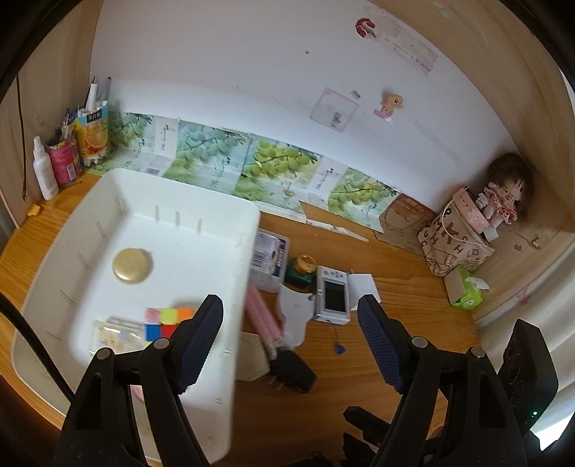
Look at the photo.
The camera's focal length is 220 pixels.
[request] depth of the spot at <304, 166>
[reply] Approx. 449mm.
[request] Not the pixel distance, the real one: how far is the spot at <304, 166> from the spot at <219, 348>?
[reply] Approx. 378mm.
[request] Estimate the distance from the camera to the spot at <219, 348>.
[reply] Approx. 237mm.
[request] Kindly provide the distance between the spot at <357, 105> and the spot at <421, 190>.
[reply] Approx. 280mm.
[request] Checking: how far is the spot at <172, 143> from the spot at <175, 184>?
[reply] Approx. 205mm.
